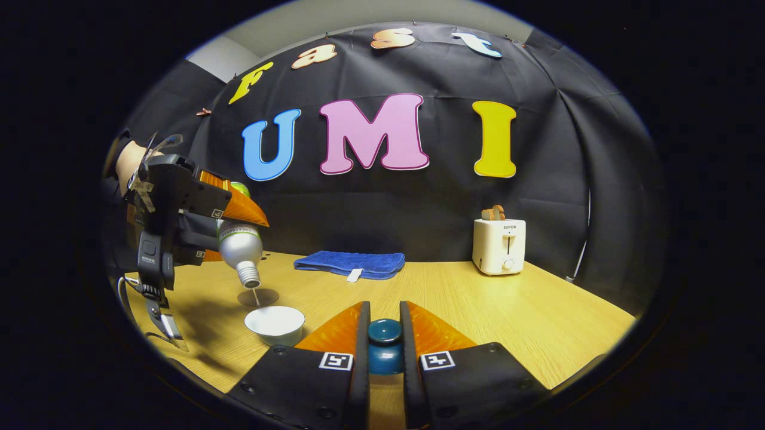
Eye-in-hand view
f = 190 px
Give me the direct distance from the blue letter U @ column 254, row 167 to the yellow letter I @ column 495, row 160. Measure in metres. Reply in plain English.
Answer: From the blue letter U @ column 254, row 167 to the yellow letter I @ column 495, row 160 it is 0.936 meters.
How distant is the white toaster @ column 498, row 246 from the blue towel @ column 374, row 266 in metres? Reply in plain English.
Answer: A straight line from the blue towel @ column 374, row 266 to the white toaster @ column 498, row 246 would be 0.353 meters long.
